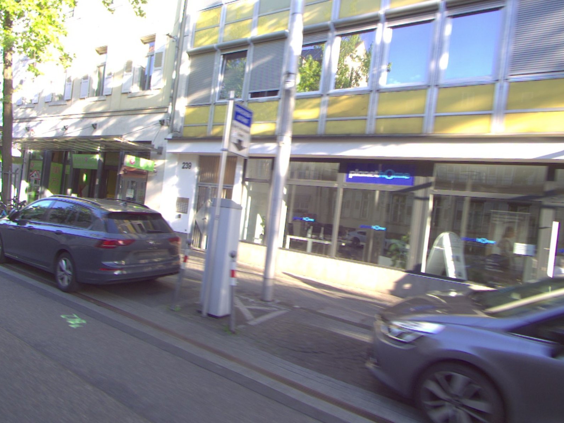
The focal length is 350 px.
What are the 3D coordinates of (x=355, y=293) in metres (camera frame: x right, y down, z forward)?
(1.67, 1.80, 7.90)

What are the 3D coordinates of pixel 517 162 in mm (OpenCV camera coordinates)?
(4720, -933, 7020)

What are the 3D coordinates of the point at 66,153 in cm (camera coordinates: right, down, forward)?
(-1062, -275, 1712)

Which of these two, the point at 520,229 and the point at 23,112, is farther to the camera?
the point at 23,112

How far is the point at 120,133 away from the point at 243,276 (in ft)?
28.4

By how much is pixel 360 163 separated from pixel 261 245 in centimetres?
354

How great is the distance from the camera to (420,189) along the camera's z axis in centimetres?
789

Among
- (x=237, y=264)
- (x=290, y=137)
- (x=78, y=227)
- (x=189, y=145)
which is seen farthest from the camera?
(x=189, y=145)

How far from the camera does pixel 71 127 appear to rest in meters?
15.2

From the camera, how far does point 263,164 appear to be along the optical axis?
1136 centimetres

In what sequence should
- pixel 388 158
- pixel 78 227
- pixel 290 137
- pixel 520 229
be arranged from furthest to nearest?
pixel 520 229
pixel 388 158
pixel 290 137
pixel 78 227

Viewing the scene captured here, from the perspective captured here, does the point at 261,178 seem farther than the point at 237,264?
Yes

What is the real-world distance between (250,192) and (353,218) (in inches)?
221

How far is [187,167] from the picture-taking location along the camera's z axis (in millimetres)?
11644

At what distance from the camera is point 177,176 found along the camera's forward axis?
39.0ft

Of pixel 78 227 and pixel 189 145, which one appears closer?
pixel 78 227

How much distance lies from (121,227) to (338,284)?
5.25m

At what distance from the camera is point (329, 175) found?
41.1ft

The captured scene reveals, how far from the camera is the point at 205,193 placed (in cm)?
1230

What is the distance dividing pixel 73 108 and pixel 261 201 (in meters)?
10.2

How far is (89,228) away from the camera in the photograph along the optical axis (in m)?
5.40

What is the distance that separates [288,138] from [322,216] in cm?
866

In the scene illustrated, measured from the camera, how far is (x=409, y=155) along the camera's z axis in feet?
25.3
